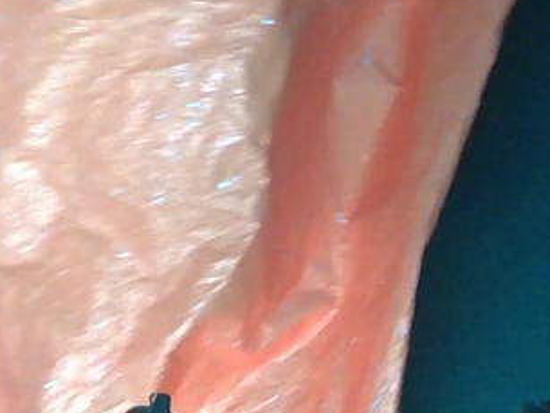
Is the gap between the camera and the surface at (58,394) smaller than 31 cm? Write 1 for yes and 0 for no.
1
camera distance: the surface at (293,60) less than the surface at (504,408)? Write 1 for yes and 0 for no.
1
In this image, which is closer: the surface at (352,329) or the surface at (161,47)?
surface at (161,47)
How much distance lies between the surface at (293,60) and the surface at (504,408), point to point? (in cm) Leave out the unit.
11
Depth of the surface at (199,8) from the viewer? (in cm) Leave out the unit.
15
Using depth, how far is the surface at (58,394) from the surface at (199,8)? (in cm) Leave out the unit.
10
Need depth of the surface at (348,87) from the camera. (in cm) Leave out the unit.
17
